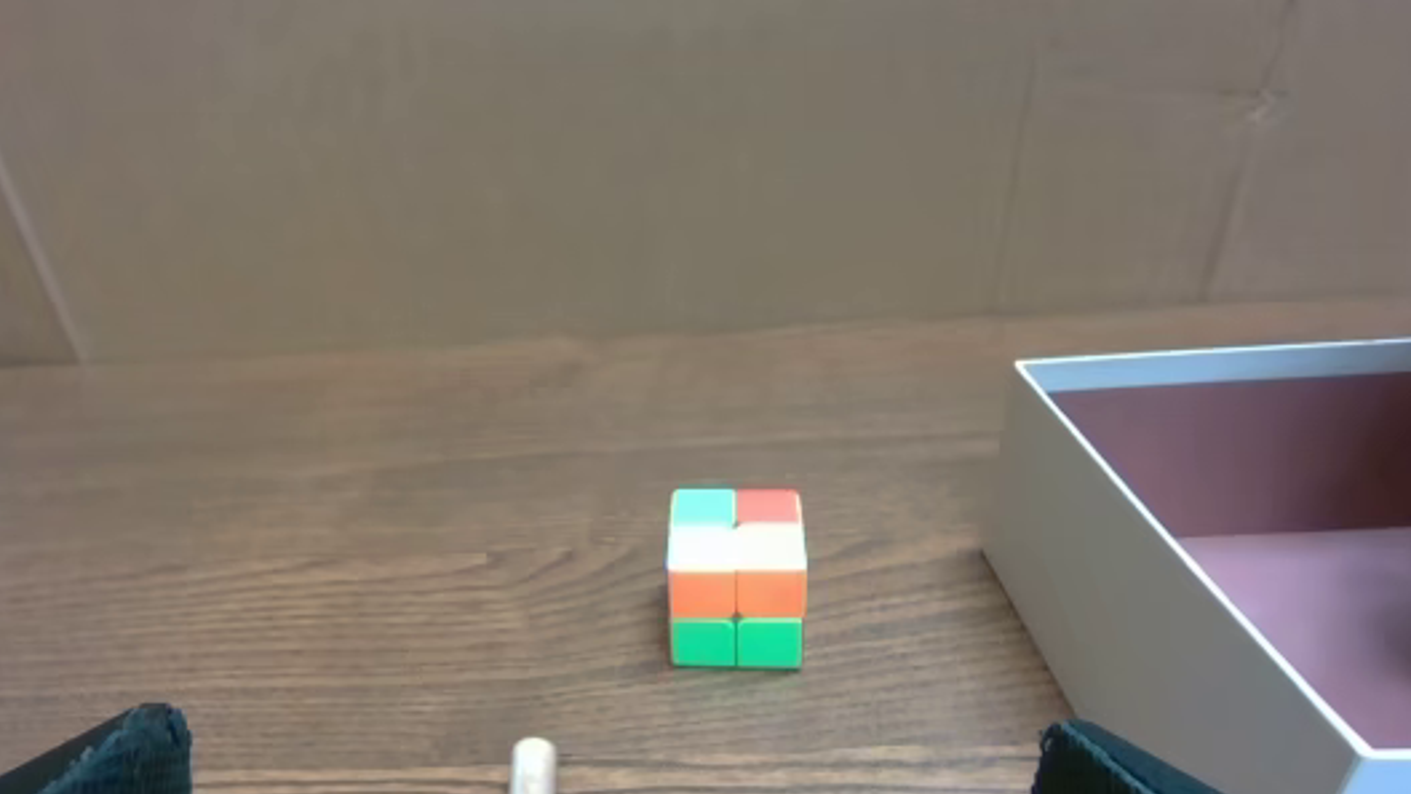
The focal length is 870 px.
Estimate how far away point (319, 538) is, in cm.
42.5
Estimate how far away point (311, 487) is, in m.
0.465
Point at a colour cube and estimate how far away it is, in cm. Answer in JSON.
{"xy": [736, 530], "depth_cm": 32.1}
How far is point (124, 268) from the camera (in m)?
0.590
